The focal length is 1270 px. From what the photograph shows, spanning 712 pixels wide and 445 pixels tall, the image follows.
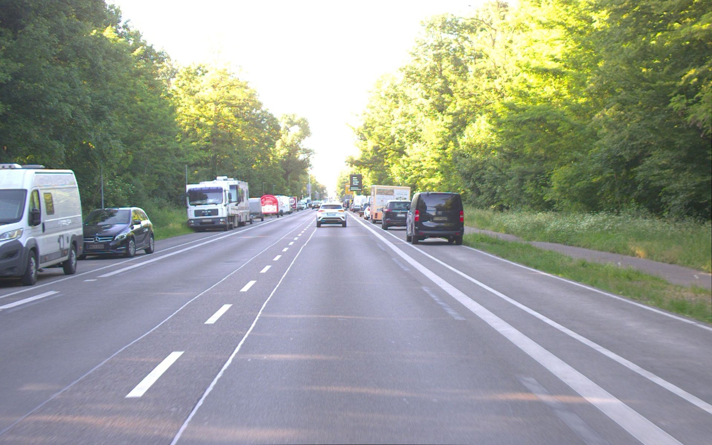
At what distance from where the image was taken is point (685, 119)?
111 feet

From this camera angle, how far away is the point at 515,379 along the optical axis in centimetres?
1090

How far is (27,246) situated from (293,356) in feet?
46.7

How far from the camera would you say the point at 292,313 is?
57.2ft

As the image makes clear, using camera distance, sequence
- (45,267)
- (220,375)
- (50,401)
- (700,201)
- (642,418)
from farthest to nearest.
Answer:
(700,201) → (45,267) → (220,375) → (50,401) → (642,418)

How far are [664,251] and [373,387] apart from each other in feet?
83.4

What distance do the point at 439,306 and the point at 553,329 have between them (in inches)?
136

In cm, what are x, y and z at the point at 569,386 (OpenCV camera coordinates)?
(181, 140, 1065)

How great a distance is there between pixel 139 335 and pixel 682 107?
2164 centimetres

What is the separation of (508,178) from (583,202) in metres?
16.7

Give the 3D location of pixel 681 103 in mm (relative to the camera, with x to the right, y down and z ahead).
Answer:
(8700, -3018, 33726)

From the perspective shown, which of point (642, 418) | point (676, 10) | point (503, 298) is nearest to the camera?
point (642, 418)

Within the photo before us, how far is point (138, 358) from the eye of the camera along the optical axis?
12358 mm

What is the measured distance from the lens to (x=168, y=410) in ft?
30.4

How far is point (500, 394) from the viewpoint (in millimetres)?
10075

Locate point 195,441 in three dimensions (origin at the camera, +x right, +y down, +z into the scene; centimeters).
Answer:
(-102, 143, 817)

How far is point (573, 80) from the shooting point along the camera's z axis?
186 ft

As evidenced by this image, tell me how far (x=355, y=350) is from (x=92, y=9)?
47170mm

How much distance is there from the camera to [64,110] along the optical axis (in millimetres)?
47110

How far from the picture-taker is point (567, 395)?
10142 millimetres

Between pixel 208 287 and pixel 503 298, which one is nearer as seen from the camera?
pixel 503 298

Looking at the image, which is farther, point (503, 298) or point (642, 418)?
point (503, 298)

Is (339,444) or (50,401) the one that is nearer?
(339,444)
